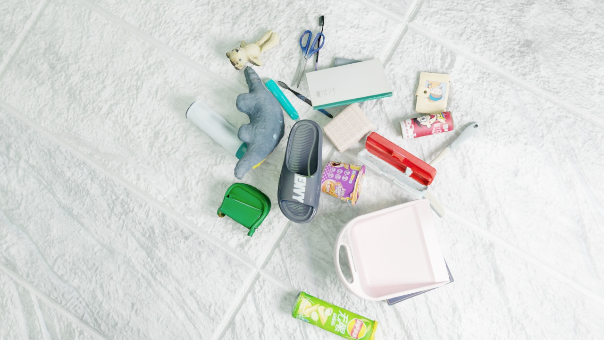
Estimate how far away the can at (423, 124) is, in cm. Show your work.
Endpoints: (401, 130), (453, 120)
Physical size: about 14.0 cm
Apparent size = sqrt((453 - 401)^2 + (130 - 120)^2) = 53 px
Focal length: about 430 px
Depth = focal length * physical size / apparent size = 430 * 14.0 / 53 = 113.6 cm
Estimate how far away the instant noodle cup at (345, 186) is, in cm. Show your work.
Endpoints: (362, 165), (352, 205)
Physical size: about 10.9 cm
Apparent size = sqrt((362 - 352)^2 + (205 - 165)^2) = 41 px
Depth = focal length * physical size / apparent size = 430 * 10.9 / 41 = 114.3 cm
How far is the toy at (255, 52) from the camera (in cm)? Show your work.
Endpoints: (227, 57), (279, 37)
Physical size: about 15.7 cm
Apparent size = sqrt((279 - 227)^2 + (57 - 37)^2) = 56 px
Depth = focal length * physical size / apparent size = 430 * 15.7 / 56 = 120.6 cm
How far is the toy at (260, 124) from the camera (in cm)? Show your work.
Endpoints: (245, 67), (243, 177)
Physical size: about 29.7 cm
Apparent size = sqrt((245 - 243)^2 + (177 - 67)^2) = 110 px
Depth = focal length * physical size / apparent size = 430 * 29.7 / 110 = 116.1 cm
